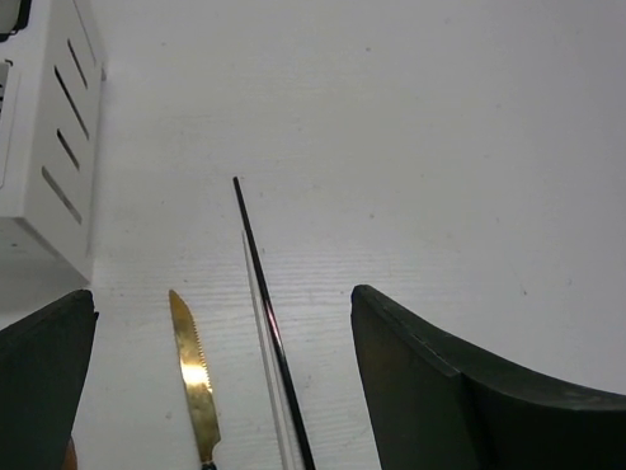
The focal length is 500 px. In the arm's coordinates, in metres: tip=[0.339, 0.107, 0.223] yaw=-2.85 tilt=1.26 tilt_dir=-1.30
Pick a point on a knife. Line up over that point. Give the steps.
Knife: at (191, 353)
Spot straight below the gripper: (221, 374)
Gap right in the picture ~ -0.021 m
Gap up in the picture ~ 0.014 m
Picture right, in the arm's axes = (cos(yaw), sin(yaw)) = (cos(-2.85), sin(-2.85)) = (-0.958, -0.287)
Picture up, in the arm's axes = (-sin(yaw), cos(yaw)) = (0.287, -0.958)
Move = gap right * picture right + gap up * picture up = -0.021 * (-0.958, -0.287) + 0.014 * (0.287, -0.958) = (0.024, -0.007) m
Target = tip + move = (0.339, 0.107) + (0.024, -0.007) = (0.363, 0.100) m
Length of the move = sqrt(0.024**2 + (-0.007)**2) = 0.025 m
Lined up before moving (within 0.02 m)? 0.025 >= 0.02, so no
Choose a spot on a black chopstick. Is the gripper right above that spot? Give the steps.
Black chopstick: at (309, 464)
Spot straight below the gripper: (221, 374)
Gap right in the picture ~ 0.055 m
Gap up in the picture ~ -0.055 m
Picture right, in the arm's axes = (cos(yaw), sin(yaw)) = (cos(-2.85), sin(-2.85)) = (-0.958, -0.287)
Picture up, in the arm's axes = (-sin(yaw), cos(yaw)) = (0.287, -0.958)
Move = gap right * picture right + gap up * picture up = 0.055 * (-0.958, -0.287) + (-0.055) * (0.287, -0.958) = (-0.068, 0.037) m
Target = tip + move = (0.339, 0.107) + (-0.068, 0.037) = (0.271, 0.144) m
Length of the move = sqrt((-0.068)**2 + 0.037**2) = 0.077 m
Lined up (within 0.02 m)? 0.077 >= 0.02, so no
